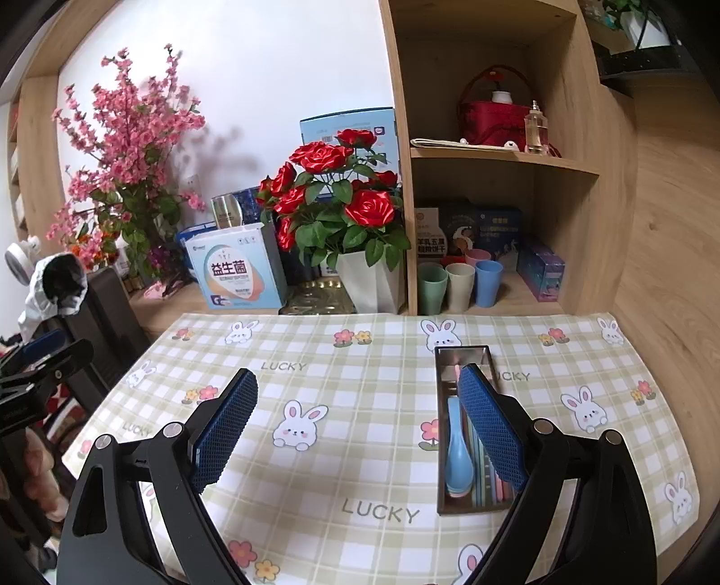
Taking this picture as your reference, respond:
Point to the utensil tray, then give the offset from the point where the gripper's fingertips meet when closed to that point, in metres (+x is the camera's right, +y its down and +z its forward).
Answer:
(442,432), offset (0.111, 0.135, 0.186)

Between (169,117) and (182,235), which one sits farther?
(182,235)

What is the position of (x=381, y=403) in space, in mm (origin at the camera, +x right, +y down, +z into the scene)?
(42, 166, 421)

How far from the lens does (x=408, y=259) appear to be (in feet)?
1.75

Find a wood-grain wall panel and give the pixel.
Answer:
(666,234)

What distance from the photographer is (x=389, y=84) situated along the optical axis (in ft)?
2.12

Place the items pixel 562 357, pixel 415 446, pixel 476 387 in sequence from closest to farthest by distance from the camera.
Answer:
pixel 476 387 → pixel 415 446 → pixel 562 357

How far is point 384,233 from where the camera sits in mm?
496

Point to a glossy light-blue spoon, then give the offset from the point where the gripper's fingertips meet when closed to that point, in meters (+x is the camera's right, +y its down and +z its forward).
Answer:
(459,455), offset (0.129, 0.158, 0.161)

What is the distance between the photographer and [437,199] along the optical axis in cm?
75.5

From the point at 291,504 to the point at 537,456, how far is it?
340 mm

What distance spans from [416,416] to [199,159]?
1.11m

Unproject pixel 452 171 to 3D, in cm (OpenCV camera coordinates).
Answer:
(29.3, -38.4, 73.7)

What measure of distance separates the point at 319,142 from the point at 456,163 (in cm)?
45.2

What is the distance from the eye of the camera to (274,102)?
721 millimetres

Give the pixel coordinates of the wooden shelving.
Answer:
(504, 158)

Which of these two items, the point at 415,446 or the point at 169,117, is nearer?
the point at 415,446

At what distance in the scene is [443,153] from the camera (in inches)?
16.40

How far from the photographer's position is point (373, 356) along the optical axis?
20.44 inches

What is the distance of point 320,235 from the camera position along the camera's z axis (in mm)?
457

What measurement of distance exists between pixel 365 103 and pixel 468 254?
546 mm
